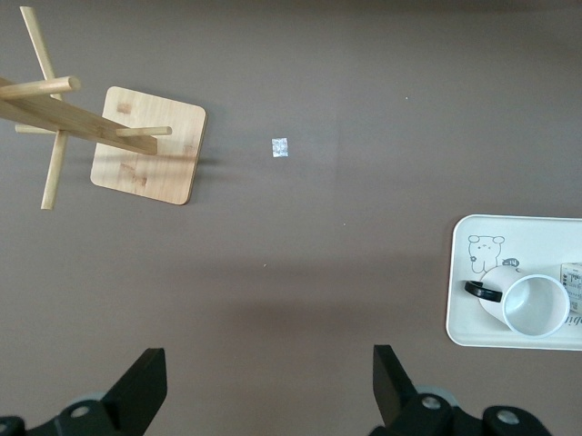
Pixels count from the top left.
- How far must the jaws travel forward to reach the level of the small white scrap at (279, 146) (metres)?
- about 0.418 m
